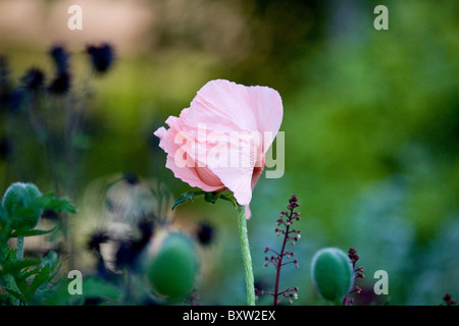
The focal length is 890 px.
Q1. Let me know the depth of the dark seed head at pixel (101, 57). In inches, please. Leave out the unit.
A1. 38.1

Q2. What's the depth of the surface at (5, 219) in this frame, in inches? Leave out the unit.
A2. 20.5

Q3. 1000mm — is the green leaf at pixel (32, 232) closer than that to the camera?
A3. yes

